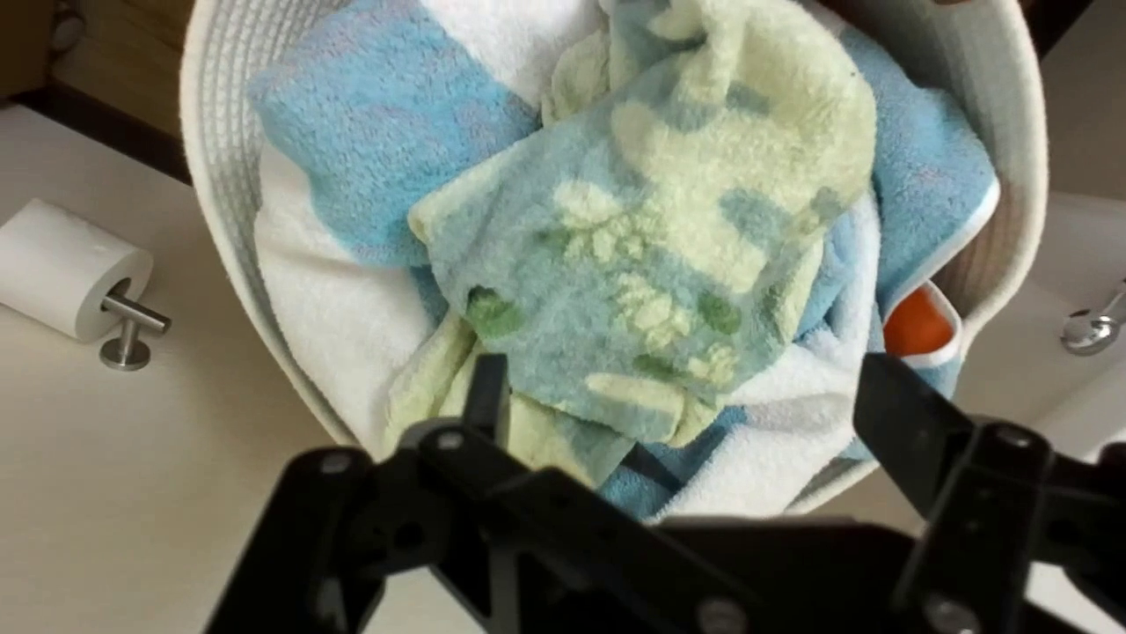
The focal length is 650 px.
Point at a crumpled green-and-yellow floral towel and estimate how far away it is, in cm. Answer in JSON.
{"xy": [608, 238], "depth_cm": 22.4}
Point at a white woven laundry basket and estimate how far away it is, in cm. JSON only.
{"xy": [208, 168], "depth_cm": 32.1}
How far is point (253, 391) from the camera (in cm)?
79.1
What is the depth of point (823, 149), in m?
0.217
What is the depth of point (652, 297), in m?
0.232
